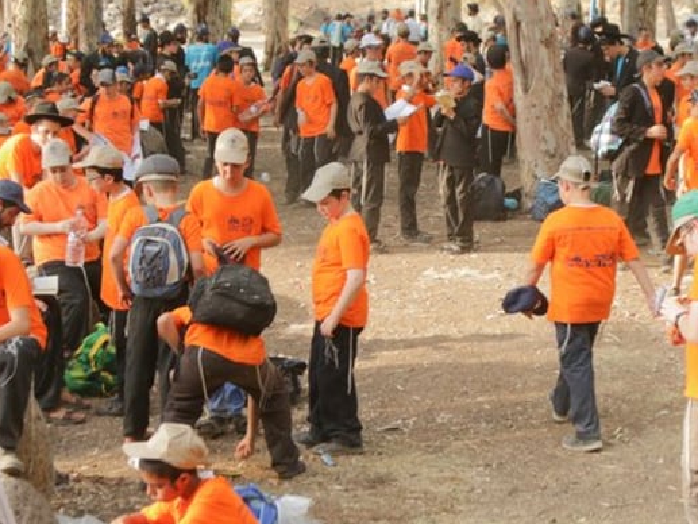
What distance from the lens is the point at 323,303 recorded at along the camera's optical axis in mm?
8200

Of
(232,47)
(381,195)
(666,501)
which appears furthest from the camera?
(232,47)

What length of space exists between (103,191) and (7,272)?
1827 millimetres

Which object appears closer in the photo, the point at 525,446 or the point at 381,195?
the point at 525,446

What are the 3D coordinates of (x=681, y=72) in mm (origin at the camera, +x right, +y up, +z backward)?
(2810, 1605, -12780)

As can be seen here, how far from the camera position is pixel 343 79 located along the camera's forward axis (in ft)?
51.5

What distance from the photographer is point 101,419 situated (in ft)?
30.0

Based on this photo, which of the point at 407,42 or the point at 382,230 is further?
the point at 407,42

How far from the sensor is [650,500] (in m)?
7.48

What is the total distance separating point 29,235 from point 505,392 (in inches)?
119

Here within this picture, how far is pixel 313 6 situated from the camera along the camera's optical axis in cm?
7151

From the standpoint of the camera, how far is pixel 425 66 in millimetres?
17055

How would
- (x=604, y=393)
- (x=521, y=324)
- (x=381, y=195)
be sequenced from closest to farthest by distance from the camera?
(x=604, y=393) < (x=521, y=324) < (x=381, y=195)

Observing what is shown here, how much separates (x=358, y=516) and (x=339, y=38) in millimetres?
25848

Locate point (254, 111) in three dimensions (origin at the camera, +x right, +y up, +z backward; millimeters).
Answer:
(-1004, 1609, -16457)

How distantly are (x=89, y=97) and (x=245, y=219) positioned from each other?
9.52m

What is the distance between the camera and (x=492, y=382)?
31.9ft

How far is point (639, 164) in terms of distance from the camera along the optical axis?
12.9 metres

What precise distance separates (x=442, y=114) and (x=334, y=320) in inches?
243

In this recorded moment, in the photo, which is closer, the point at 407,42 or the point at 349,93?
the point at 349,93

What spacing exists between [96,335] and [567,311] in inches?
125

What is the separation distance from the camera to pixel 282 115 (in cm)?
1615

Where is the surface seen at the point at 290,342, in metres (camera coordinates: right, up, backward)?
(-0.41, -0.57, -11.10)
